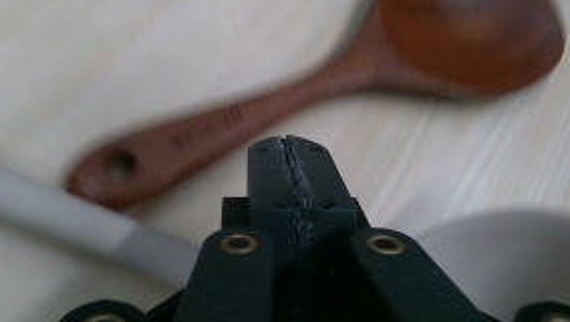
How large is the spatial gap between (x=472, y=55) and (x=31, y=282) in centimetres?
18.4

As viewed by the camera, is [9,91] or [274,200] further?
[9,91]

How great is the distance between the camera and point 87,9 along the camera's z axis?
6.28 inches

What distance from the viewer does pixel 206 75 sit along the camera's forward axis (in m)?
0.162

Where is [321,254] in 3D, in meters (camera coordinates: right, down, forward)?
(0.006, 0.017, 0.081)

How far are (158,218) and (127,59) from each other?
6.1 centimetres

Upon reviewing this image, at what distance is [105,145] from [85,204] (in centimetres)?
2.0

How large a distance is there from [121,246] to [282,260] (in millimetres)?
60

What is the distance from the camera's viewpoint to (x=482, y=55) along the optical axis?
19.0cm

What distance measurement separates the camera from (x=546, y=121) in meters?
0.195

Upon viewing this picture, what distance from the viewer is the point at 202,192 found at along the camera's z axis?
145mm

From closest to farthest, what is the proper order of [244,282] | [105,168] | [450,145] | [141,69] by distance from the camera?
[244,282] < [105,168] < [141,69] < [450,145]

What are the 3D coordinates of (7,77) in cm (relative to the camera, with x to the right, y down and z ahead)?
(-9.6, -2.9, 14.2)

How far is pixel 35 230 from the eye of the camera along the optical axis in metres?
0.127

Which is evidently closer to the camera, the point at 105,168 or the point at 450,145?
the point at 105,168

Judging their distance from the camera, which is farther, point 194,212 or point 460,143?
point 460,143

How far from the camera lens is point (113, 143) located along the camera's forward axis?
0.130 m

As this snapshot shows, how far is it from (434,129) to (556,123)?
60mm

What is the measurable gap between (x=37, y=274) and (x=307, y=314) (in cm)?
8.7

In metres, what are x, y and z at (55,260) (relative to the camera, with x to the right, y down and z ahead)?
(-0.069, 0.030, 0.126)

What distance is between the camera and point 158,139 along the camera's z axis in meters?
0.133

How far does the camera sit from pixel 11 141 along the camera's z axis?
135 mm

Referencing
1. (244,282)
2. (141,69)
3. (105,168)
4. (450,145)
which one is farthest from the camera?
(450,145)
